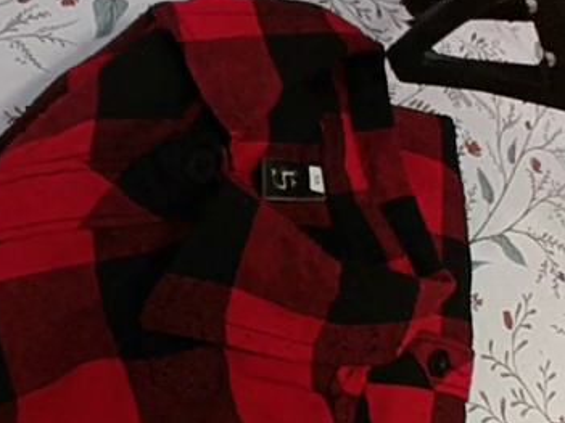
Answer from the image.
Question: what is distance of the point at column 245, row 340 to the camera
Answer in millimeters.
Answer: Approximately 183 millimeters.

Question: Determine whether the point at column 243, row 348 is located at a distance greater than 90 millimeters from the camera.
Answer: yes

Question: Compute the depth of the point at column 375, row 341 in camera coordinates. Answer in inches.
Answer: 7.9 inches or so.

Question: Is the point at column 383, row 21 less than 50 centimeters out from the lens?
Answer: yes

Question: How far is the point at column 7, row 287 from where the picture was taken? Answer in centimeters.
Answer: 15.4 centimeters from the camera.

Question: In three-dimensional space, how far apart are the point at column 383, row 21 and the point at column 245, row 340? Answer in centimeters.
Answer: My estimate is 25.0 centimeters.

